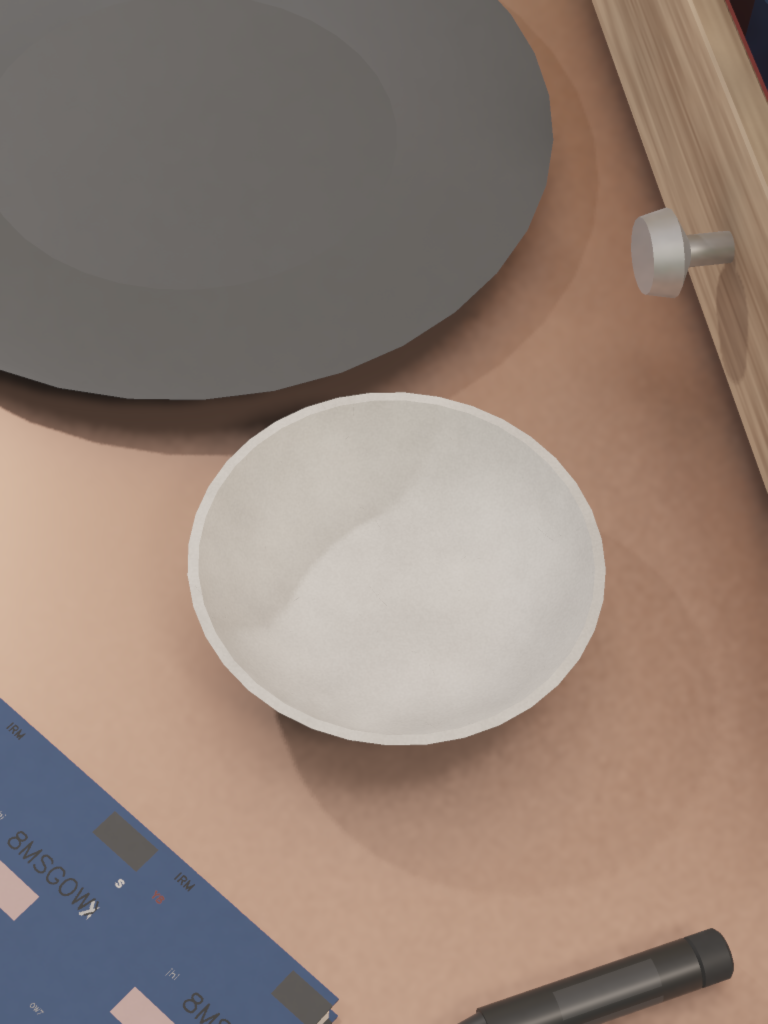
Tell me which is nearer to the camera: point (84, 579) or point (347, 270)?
point (84, 579)

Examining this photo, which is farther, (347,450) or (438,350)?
(438,350)

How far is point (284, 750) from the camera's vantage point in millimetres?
493

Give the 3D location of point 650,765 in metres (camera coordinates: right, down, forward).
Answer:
(0.075, 0.072, 0.494)

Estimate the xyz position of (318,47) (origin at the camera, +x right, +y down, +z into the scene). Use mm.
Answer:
(-24, -172, 651)

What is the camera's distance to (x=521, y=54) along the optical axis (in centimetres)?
63.7

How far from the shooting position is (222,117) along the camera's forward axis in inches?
24.72

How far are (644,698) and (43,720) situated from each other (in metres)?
0.172

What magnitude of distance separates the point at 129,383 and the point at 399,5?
20.4 centimetres

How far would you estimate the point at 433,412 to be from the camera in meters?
0.530

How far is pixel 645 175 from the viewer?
0.625 meters

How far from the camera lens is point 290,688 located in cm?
48.9

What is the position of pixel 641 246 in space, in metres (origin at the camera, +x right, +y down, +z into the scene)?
(0.080, -0.082, 0.542)

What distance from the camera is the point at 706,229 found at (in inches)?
22.24

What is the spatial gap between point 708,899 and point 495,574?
0.372ft

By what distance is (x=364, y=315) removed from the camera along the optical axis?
1.861 ft

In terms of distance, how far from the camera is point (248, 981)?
1.445 feet

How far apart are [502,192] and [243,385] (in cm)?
12.2

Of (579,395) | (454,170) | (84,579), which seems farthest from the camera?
(454,170)

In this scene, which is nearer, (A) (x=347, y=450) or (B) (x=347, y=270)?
(A) (x=347, y=450)

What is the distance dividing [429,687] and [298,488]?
0.244 feet

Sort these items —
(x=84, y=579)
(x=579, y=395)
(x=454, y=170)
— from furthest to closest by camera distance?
(x=454, y=170)
(x=579, y=395)
(x=84, y=579)

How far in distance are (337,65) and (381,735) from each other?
0.288 metres
